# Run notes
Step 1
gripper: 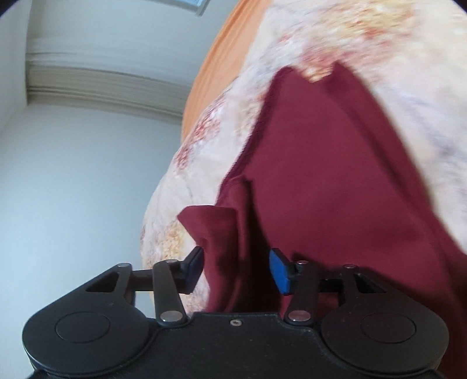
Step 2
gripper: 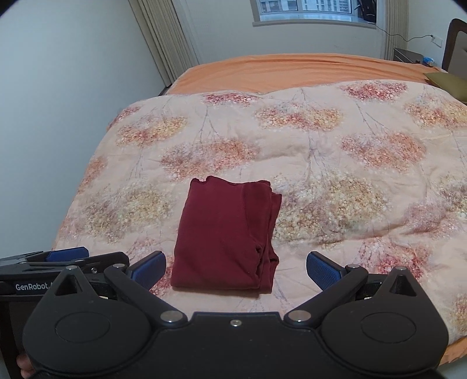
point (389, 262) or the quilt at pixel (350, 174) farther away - the quilt at pixel (350, 174)
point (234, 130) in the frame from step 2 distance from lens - 26.6 inches
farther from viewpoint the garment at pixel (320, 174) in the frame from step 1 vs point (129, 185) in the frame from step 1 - point (129, 185) in the frame from step 1
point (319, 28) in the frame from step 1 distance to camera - 6.4 inches
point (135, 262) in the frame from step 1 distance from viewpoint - 56.6 inches
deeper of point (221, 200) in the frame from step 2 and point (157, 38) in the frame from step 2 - point (157, 38) in the frame from step 2
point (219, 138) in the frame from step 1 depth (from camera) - 12.3 inches
